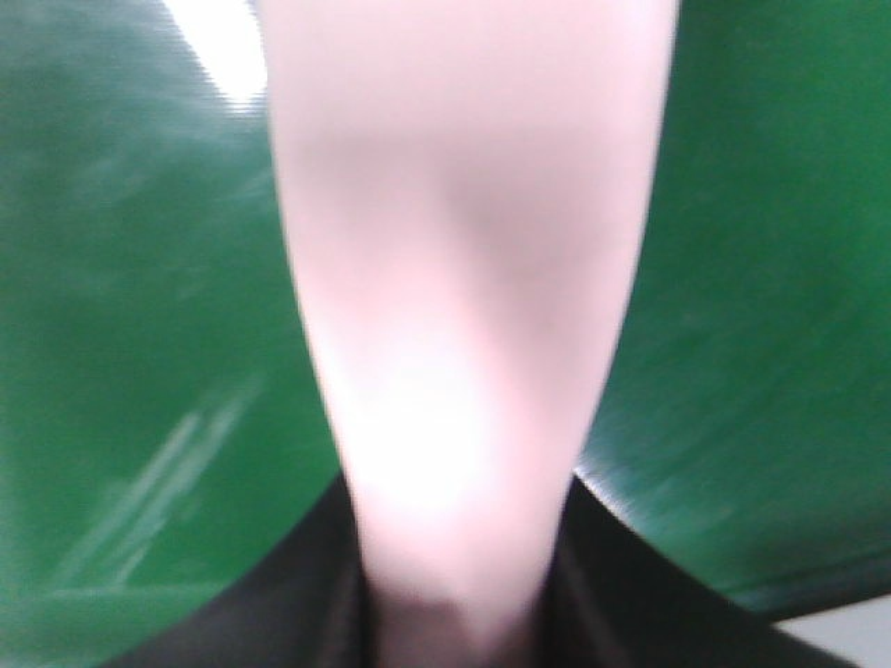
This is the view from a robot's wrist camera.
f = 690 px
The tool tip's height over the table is 7.7 cm.
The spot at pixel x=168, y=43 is 0.0 cm above the table.
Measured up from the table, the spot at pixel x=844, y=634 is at 1.8 cm.
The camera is 17.9 cm above the table.
